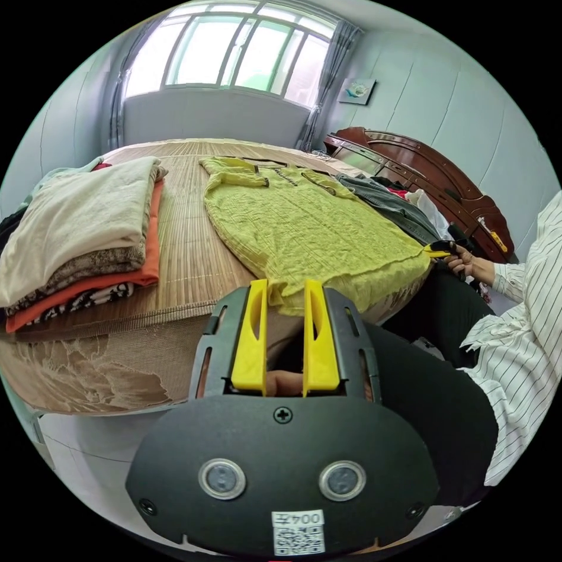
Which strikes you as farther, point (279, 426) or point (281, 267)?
point (281, 267)

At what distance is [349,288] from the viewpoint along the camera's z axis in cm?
26.8

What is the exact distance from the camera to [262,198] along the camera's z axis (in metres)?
0.417

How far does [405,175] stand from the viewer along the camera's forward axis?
3.799ft

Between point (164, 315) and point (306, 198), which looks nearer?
point (164, 315)

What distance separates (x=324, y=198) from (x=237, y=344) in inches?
22.66

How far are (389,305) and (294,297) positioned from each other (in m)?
0.341

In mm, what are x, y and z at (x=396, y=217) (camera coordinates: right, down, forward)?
(550, -306, 655)

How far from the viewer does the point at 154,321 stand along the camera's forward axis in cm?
14.5

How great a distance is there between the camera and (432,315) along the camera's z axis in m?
0.520

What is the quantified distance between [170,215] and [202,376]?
1.082 ft

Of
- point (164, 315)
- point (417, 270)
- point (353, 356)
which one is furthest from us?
point (417, 270)

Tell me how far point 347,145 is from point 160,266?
2.520 meters

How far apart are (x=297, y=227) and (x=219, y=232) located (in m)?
0.165

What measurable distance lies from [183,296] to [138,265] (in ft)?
0.222

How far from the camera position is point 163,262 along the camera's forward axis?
0.199 m

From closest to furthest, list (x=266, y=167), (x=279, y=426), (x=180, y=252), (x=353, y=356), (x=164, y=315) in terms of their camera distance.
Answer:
1. (x=279, y=426)
2. (x=353, y=356)
3. (x=164, y=315)
4. (x=180, y=252)
5. (x=266, y=167)

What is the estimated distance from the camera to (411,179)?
3.666 ft

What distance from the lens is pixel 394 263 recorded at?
36.2 centimetres

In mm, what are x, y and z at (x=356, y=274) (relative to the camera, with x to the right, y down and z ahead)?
(136, -12, 285)

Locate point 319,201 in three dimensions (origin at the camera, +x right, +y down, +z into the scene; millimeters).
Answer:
(124, -257, 500)

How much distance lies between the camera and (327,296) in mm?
105

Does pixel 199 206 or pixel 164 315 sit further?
pixel 199 206
